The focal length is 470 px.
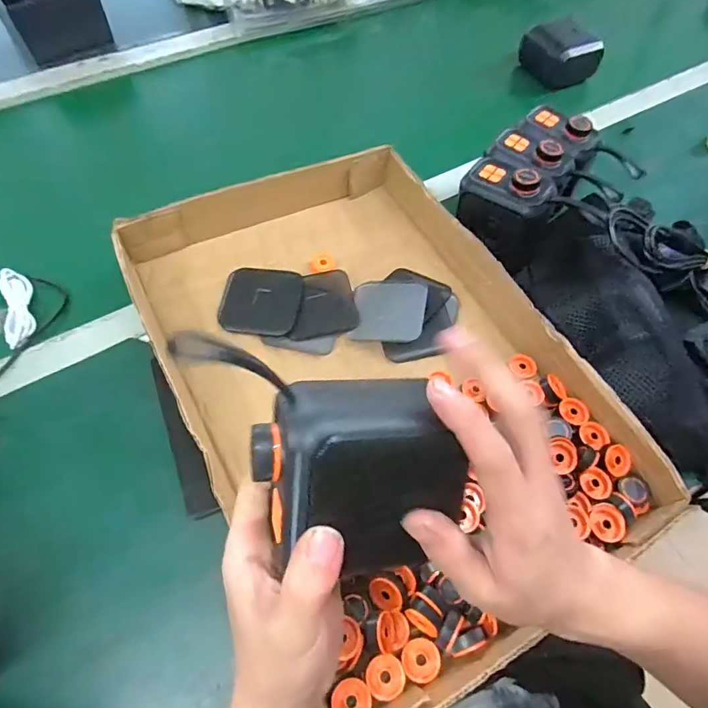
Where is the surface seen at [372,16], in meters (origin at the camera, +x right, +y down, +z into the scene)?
(0.030, -0.550, 0.776)

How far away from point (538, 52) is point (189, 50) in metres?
0.52

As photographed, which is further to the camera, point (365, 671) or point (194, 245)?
point (194, 245)

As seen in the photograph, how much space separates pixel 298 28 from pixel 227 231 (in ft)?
1.57

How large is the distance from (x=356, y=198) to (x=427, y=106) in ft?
1.36

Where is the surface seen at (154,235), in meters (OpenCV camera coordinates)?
(-0.196, -0.116, 0.466)

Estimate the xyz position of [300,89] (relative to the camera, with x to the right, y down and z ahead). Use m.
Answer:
(-0.097, -0.478, 0.860)

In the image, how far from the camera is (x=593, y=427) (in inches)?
15.77

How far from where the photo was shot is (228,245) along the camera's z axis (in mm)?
511

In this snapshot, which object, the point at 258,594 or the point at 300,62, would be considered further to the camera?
the point at 300,62

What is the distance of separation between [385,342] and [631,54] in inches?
56.31

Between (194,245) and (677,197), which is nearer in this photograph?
(194,245)

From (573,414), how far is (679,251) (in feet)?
0.71

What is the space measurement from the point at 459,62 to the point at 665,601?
853 mm

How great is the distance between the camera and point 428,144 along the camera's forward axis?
2.801 feet

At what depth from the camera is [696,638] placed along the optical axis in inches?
10.56

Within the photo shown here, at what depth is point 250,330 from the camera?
45.4cm

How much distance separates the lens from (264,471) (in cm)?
20.2

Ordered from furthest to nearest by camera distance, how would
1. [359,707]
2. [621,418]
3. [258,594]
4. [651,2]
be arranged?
1. [651,2]
2. [621,418]
3. [359,707]
4. [258,594]

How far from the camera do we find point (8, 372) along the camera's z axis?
0.43 m

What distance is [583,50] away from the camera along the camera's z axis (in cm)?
66.2

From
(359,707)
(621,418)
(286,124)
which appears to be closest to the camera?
(359,707)

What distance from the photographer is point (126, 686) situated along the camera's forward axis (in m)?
0.33
